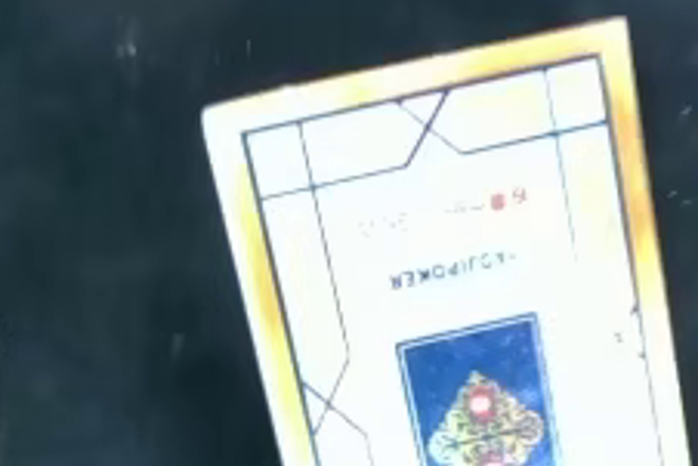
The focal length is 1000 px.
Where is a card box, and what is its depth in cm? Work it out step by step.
Position in the image: (464, 368)
Edge pixels: (270, 414), (668, 324)
Apparent size = √((668 − 270)² + (414 − 324)²) = 408 px
Real size ≈ 5.8 cm
Depth = focal length × real size / apparent size = 1000 × 5.8 / 408 = 14.2 cm
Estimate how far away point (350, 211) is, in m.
0.14
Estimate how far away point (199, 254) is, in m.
0.16
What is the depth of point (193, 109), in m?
0.15
